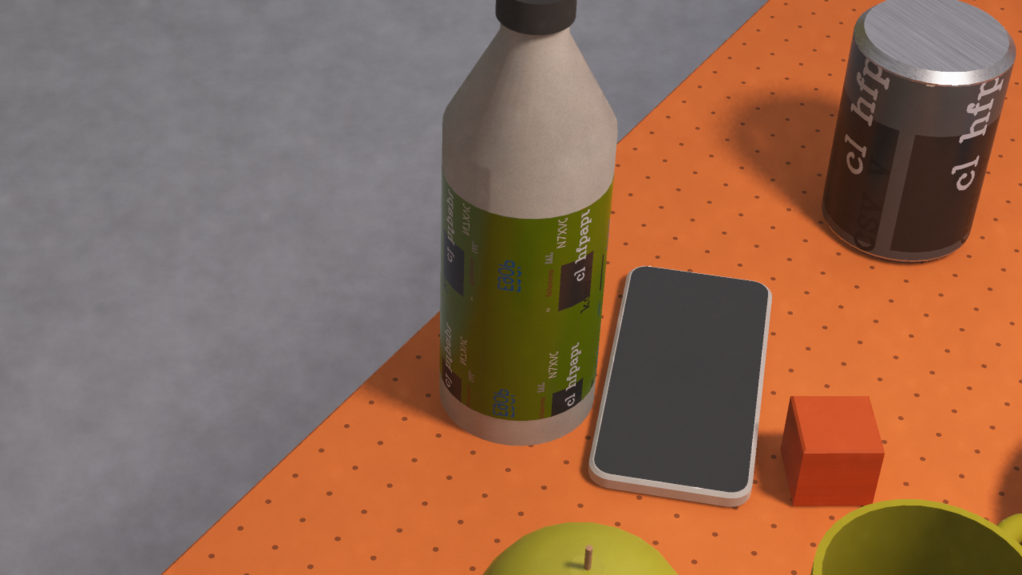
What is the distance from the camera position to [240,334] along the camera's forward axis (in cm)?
200.8

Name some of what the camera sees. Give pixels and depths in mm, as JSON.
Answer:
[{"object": "can", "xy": [916, 128], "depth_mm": 805}, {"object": "cube", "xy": [831, 450], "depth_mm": 714}]

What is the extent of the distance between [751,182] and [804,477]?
0.23 metres

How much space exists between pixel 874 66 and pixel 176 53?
177.1 centimetres

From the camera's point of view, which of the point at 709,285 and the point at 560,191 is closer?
the point at 560,191

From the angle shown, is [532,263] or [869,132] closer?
[532,263]

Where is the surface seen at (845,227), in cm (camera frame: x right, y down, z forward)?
(16.2, -2.9, 85.9)

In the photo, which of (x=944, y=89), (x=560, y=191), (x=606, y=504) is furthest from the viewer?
(x=944, y=89)

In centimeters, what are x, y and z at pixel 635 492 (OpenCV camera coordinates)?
(5.2, 8.5, 73.6)

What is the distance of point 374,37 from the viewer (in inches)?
98.08

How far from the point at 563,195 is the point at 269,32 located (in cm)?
188.2

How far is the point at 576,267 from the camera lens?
0.70 meters

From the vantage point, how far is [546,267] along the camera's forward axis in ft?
2.27

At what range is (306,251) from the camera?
2.12 meters

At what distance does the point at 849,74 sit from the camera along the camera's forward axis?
0.82 metres

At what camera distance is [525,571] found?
60.9 centimetres

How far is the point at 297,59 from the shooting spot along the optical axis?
96.12 inches

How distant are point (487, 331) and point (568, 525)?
0.376 feet
